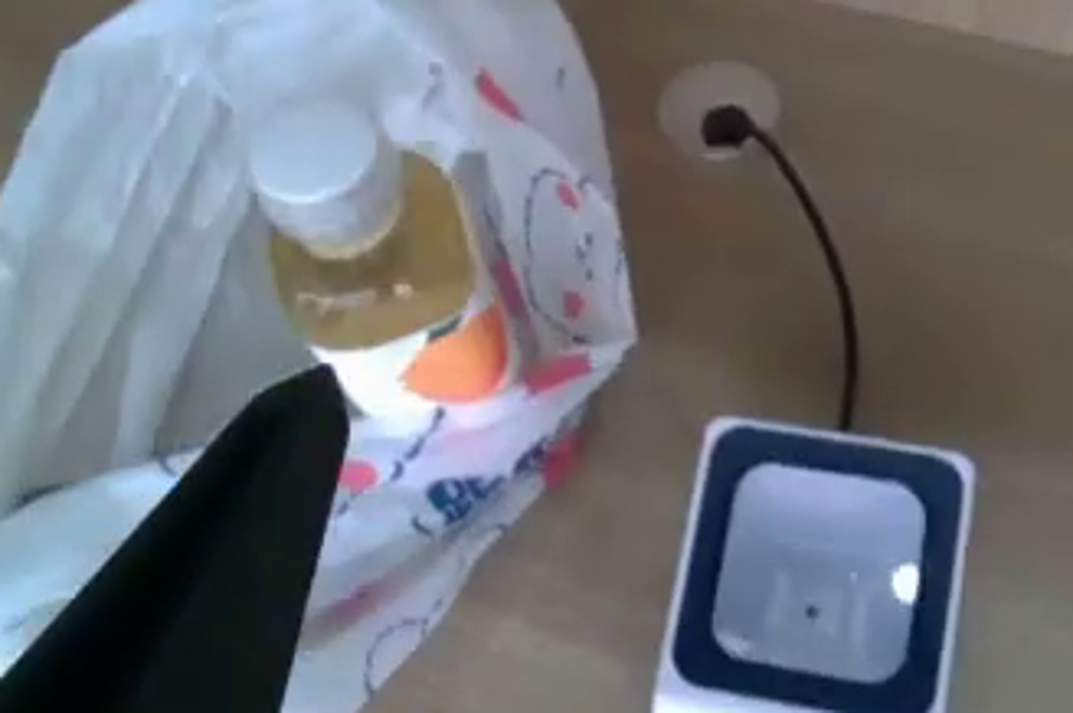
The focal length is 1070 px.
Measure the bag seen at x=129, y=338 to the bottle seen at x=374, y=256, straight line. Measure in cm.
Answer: 19.9
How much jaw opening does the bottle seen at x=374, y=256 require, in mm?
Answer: 61
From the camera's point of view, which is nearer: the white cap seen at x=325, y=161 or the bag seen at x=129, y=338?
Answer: white cap
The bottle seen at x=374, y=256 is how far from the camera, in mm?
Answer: 313
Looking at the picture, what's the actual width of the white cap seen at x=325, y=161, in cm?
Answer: 3.9
